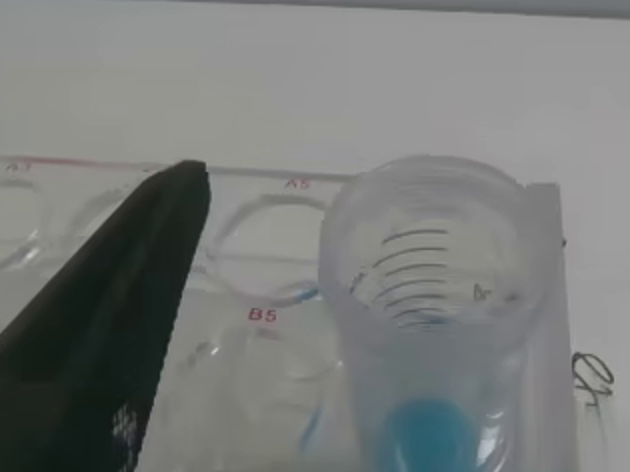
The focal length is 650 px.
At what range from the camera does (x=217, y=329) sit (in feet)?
0.684

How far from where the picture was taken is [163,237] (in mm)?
103

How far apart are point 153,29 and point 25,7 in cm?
7.8

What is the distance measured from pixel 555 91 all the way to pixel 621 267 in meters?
0.096

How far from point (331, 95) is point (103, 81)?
0.359ft

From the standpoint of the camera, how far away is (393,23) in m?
0.318

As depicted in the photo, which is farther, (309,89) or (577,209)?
(309,89)

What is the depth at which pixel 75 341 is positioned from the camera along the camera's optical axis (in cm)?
8.4

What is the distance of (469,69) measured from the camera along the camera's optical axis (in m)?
0.291

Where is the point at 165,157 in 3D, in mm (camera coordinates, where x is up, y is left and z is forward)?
(33, 61, 280)

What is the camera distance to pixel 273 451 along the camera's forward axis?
0.193 metres

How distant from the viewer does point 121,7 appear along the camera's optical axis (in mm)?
350

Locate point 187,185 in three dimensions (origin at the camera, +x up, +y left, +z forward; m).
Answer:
(0.009, 0.021, 0.113)

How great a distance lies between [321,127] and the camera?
0.279 m

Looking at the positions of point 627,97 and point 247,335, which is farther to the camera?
point 627,97

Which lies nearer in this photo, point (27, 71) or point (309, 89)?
point (309, 89)

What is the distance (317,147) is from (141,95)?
0.092 m
